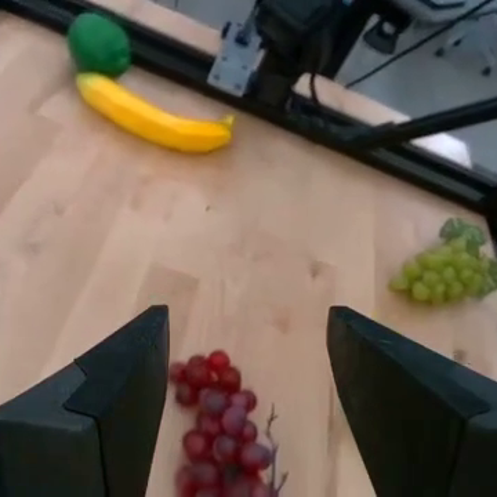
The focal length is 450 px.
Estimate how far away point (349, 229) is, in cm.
52.7
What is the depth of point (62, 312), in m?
0.359
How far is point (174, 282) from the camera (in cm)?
40.9
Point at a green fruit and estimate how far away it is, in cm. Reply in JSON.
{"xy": [97, 35], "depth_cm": 49.9}
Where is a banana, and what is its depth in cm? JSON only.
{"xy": [185, 135], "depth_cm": 49.4}
